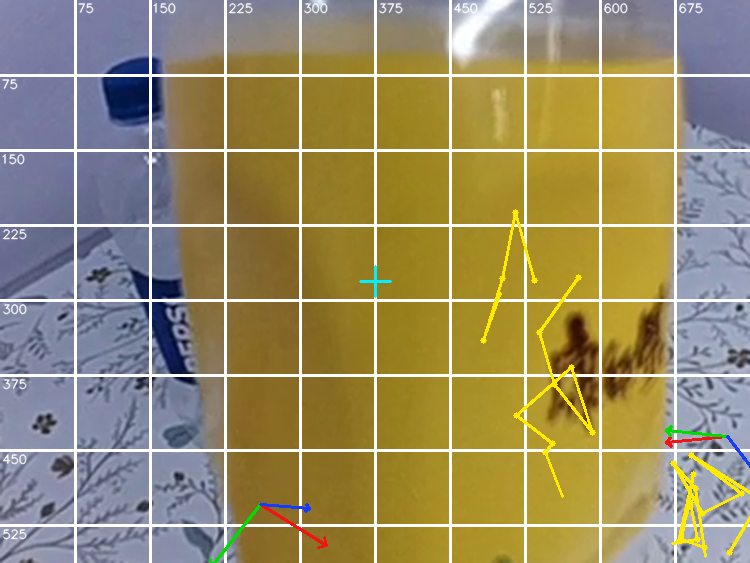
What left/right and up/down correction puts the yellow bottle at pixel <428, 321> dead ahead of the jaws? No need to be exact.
It needs 0 cm to the left and 6 cm up.
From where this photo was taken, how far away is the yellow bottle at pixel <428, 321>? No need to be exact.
I'd estimate 5 cm.
